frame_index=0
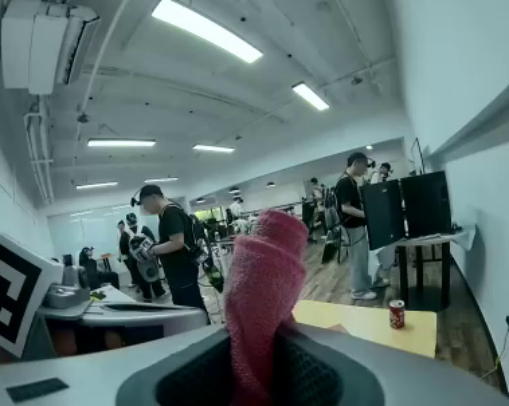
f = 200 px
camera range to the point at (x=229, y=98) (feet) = 12
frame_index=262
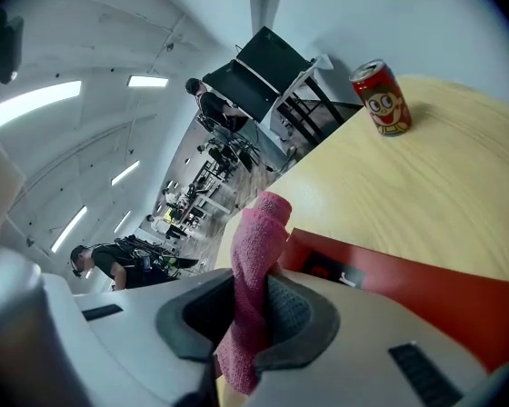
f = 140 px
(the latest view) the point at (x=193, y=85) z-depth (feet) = 4
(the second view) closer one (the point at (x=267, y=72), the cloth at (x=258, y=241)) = cloth at (x=258, y=241)
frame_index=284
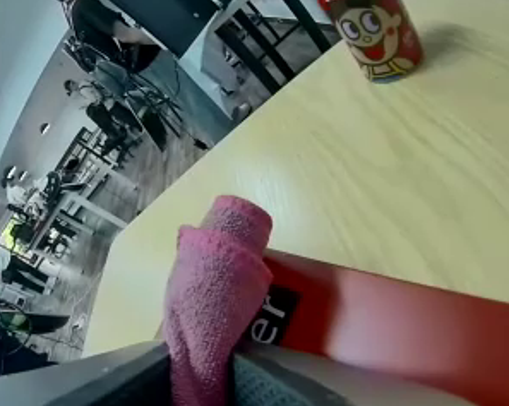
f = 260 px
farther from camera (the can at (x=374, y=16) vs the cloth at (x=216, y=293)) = can
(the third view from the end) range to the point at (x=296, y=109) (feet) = 16
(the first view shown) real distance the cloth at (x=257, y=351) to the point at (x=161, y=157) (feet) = 22
